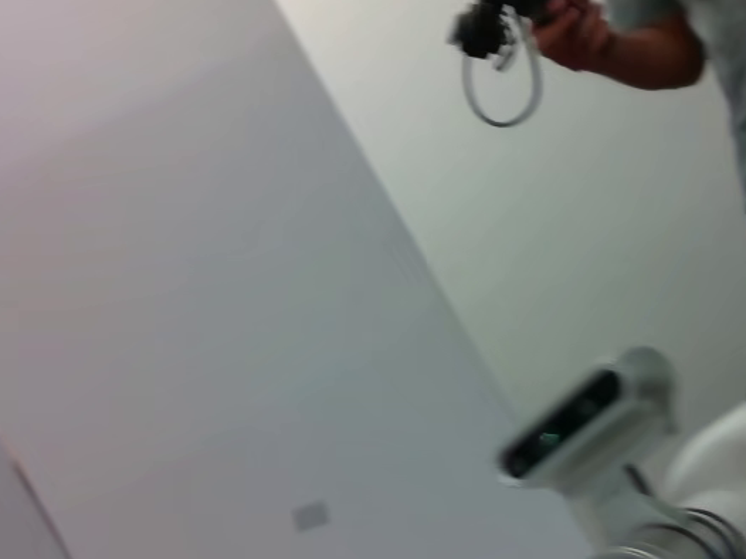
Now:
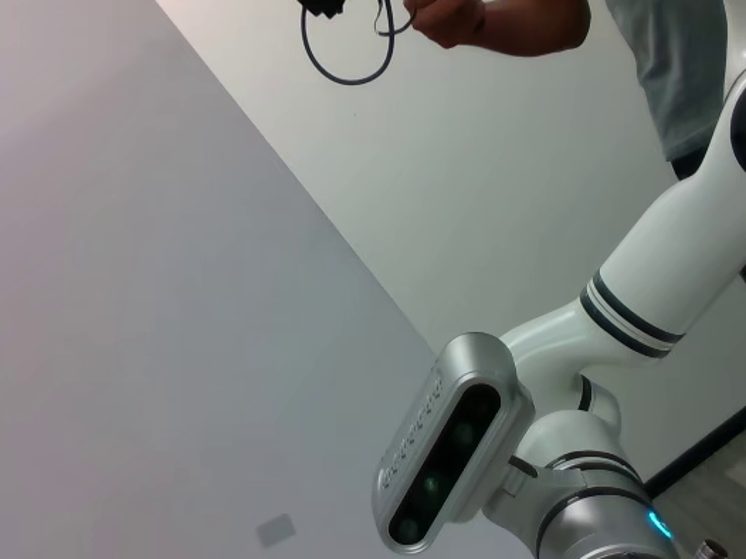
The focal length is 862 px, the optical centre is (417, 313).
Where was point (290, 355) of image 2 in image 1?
[348, 350]
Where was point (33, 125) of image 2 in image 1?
[144, 99]
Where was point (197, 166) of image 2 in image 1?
[289, 158]
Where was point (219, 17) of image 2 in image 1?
[328, 16]
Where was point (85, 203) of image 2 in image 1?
[181, 178]
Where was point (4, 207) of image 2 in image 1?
[106, 172]
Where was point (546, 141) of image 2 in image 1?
[630, 178]
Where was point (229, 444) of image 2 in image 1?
[278, 426]
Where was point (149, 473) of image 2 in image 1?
[200, 441]
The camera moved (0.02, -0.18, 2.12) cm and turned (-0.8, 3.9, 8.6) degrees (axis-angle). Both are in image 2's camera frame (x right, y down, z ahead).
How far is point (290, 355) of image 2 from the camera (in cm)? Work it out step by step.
In image 1: (348, 350)
Lens distortion: small
Without the rotation = (348, 350) rotated by (0.8, -3.9, -8.6) degrees = (294, 353)
Shift in x = 294 - 290 = 4 px, too small to triangulate
Depth: about 76.5 cm
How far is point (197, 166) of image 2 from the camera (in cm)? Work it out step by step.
In image 1: (289, 158)
Lens distortion: small
Without the rotation = (289, 158) rotated by (0.8, -3.9, -8.6) degrees = (205, 169)
Shift in x = 205 - 197 = 8 px, too small to triangulate
Depth: about 76.1 cm
